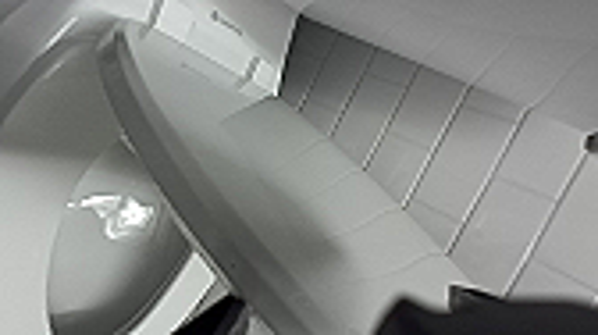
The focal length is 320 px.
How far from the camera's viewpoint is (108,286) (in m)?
0.364

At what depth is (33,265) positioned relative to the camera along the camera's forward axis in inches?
10.72
